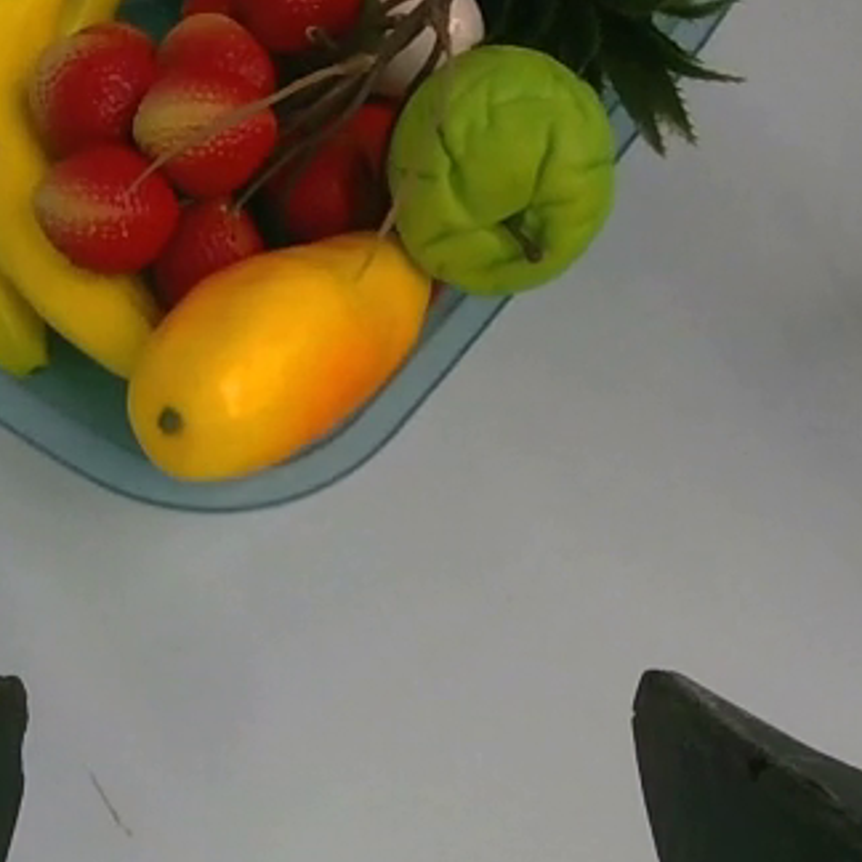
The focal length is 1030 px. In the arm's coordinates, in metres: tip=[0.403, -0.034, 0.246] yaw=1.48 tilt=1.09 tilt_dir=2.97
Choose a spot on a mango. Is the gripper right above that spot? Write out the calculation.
Mango: at (280, 355)
Going straight down, the gripper lands at: (232, 732)
Gap right in the picture ≈ 0.007 m
Gap up in the picture ≈ 0.105 m
Picture right, in the arm's axes = (cos(yaw), sin(yaw)) = (cos(1.48), sin(1.48)) = (0.091, 0.996)
Picture up, in the arm's axes = (-sin(yaw), cos(yaw)) = (-0.996, 0.091)
Move = gap right × picture right + gap up × picture up = 0.007 × (0.091, 0.996) + 0.105 × (-0.996, 0.091) = (-0.104, 0.017) m
Goal = tip + move = (0.403, -0.034) + (-0.104, 0.017) = (0.299, -0.017) m
Length of the move = √((-0.104)² + 0.017²) = 0.105 m
Lined up (within 0.02 m)? 0.105 ≥ 0.02, so no
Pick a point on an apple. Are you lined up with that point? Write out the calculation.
Apple: at (498, 168)
Going straight down, the gripper lands at: (232, 732)
Gap right in the picture ≈ 0.069 m
Gap up in the picture ≈ 0.160 m
Picture right, in the arm's axes = (cos(yaw), sin(yaw)) = (cos(1.48), sin(1.48)) = (0.091, 0.996)
Picture up, in the arm's axes = (-sin(yaw), cos(yaw)) = (-0.996, 0.091)
Move = gap right × picture right + gap up × picture up = 0.069 × (0.091, 0.996) + 0.160 × (-0.996, 0.091) = (-0.153, 0.083) m
Goal = tip + move = (0.403, -0.034) + (-0.153, 0.083) = (0.250, 0.049) m
Length of the move = √((-0.153)² + 0.083²) = 0.174 m
Lined up (within 0.02 m)? 0.174 ≥ 0.02, so no
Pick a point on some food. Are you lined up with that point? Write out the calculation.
Food: at (254, 174)
Going straight down, the gripper lands at: (232, 732)
Gap right in the picture ≈ 0.000 m
Gap up in the picture ≈ 0.180 m
Picture right, in the arm's axes = (cos(yaw), sin(yaw)) = (cos(1.48), sin(1.48)) = (0.091, 0.996)
Picture up, in the arm's axes = (-sin(yaw), cos(yaw)) = (-0.996, 0.091)
Move = gap right × picture right + gap up × picture up = 0.000 × (0.091, 0.996) + 0.180 × (-0.996, 0.091) = (-0.179, 0.016) m
Goal = tip + move = (0.403, -0.034) + (-0.179, 0.016) = (0.224, -0.018) m
Length of the move = √((-0.179)² + 0.016²) = 0.180 m
Lined up (within 0.02 m)? 0.180 ≥ 0.02, so no
